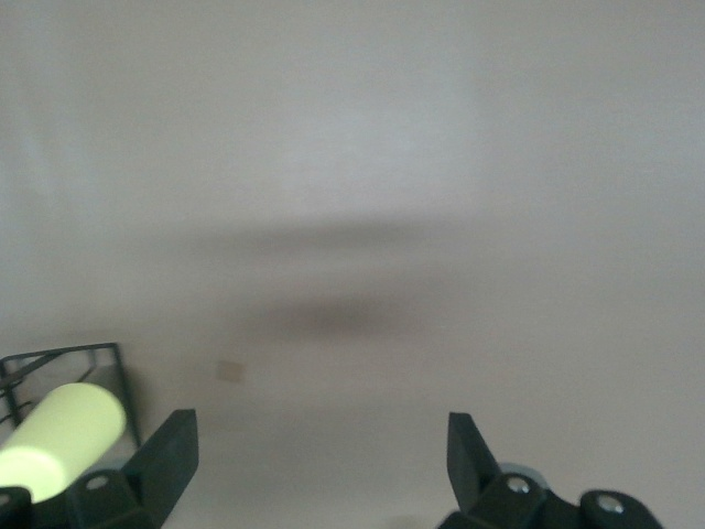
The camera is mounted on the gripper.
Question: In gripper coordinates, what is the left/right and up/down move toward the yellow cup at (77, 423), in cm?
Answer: It's 22.5 cm to the left and 9.8 cm down in the gripper's frame.

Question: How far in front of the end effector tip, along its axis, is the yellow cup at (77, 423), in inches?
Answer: Around 7.5 in to go.

